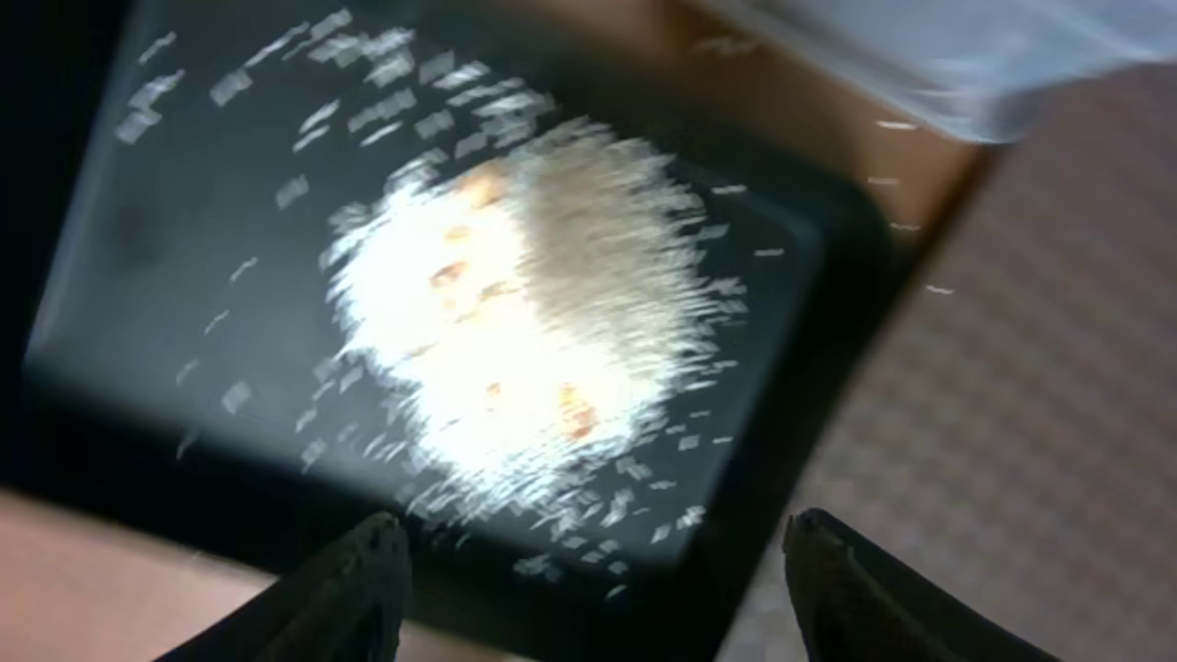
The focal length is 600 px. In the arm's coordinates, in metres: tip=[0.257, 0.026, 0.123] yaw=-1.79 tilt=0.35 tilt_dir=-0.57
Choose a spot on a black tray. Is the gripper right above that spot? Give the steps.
Black tray: pixel (133, 451)
Where the gripper would land: (546, 380)
Gap right in the image ≈ -0.147 m
Gap up in the image ≈ -0.025 m
Image right, in the arm's axes = (cos(yaw), sin(yaw)) = (cos(-1.79), sin(-1.79)) = (-0.217, -0.976)
Image up, in the arm's axes = (-sin(yaw), cos(yaw)) = (0.976, -0.217)
Move = gap right × image right + gap up × image up = -0.147 × (-0.217, -0.976) + (-0.025) × (0.976, -0.217) = (0.007, 0.149) m
New position = tip + move = (0.257, 0.026) + (0.007, 0.149) = (0.264, 0.175) m
Distance to move = √(0.007² + 0.149²) = 0.149 m
Lined up (within 0.02 m)? 0.149 ≥ 0.02, so no
